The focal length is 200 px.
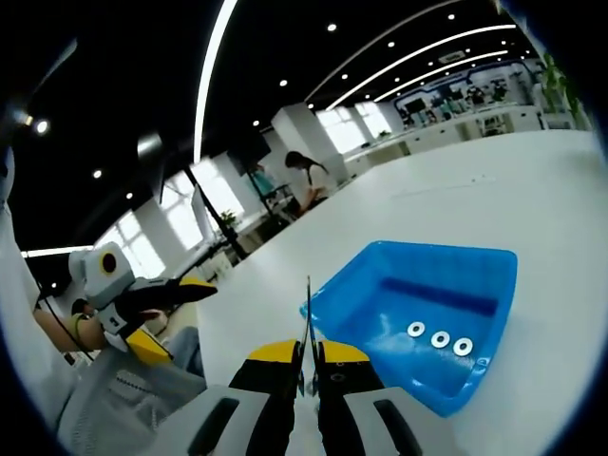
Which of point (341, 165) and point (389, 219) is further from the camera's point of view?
point (341, 165)

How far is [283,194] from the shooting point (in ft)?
7.77

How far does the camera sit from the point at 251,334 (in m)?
0.28

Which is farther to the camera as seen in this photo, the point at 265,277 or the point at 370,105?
the point at 370,105

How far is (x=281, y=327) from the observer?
10.47 inches

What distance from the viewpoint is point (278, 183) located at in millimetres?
1877

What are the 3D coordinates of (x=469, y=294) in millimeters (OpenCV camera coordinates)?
(146, 46, 131)

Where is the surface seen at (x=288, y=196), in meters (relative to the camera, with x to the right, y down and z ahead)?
(-0.226, -0.583, 2.391)

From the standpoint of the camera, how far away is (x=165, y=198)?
11.341 feet

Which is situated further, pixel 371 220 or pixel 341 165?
pixel 341 165

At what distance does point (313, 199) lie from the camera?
217.5cm

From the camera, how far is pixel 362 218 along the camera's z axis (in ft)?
1.56

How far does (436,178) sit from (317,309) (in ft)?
1.59

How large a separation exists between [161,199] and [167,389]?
103.7 centimetres

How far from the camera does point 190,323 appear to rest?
242.0 cm

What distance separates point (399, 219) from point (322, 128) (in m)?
4.41
